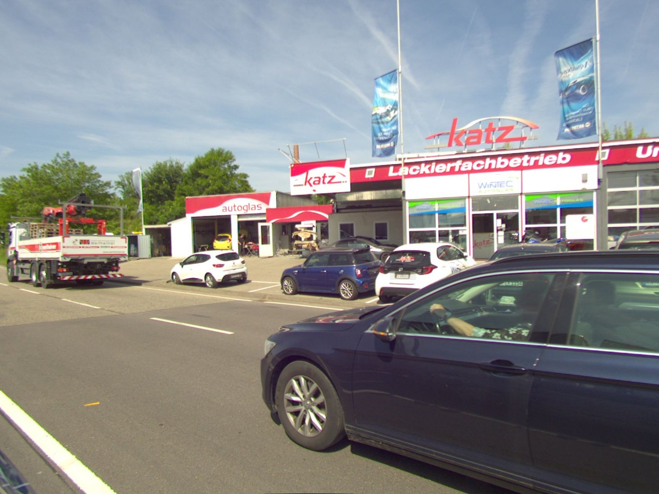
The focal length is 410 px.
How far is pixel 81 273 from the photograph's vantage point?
1522cm

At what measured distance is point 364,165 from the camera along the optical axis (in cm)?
1902

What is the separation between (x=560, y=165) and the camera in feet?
55.7

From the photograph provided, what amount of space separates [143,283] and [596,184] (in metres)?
19.5

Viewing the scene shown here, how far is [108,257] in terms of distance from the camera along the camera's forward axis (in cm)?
1548

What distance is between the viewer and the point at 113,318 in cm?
945

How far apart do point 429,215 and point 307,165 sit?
244 inches

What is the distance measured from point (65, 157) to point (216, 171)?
21407 millimetres

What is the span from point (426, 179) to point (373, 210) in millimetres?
9203

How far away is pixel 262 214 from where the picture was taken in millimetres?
31552

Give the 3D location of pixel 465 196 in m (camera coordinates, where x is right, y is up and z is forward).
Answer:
(5.89, 2.14, 18.09)

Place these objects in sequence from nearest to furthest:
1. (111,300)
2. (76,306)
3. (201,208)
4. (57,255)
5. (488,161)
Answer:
(76,306) → (111,300) → (57,255) → (488,161) → (201,208)

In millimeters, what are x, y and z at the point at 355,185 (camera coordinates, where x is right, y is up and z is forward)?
(1447, 3364, 23248)

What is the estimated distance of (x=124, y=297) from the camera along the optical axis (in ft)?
45.0

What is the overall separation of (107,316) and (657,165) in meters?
19.5

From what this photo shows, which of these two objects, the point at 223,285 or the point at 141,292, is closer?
the point at 141,292

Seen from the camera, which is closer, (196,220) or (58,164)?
(196,220)

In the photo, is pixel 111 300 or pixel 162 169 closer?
pixel 111 300

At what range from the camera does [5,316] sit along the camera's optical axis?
9.48 meters

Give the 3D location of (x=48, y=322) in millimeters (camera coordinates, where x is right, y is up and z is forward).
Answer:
(-6007, -1579, 8566)

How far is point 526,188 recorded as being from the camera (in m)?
17.3

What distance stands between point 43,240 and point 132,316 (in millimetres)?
10546

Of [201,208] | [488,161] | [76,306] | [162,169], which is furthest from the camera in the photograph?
[162,169]
